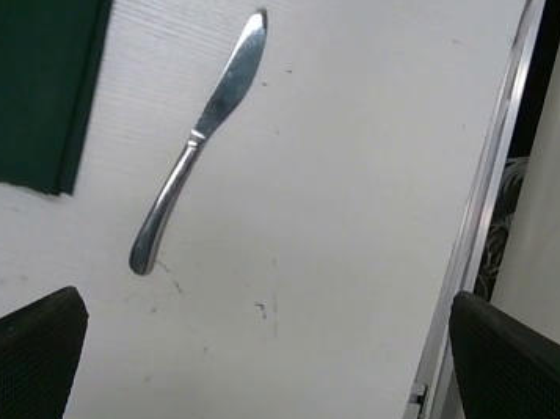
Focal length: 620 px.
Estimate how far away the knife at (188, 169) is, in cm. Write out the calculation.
Physical size ≈ 22.1 cm
Edge pixels: (136, 271), (268, 18)
Size in pixels = √((268 - 136)² + (271 - 18)²) = 285 px
Distance from the camera = focal length × physical size / size in pixels = 620 × 22.1 / 285 = 48.1 cm
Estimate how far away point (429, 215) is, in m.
0.516
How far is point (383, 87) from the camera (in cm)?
49.6
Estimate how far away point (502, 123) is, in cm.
52.5
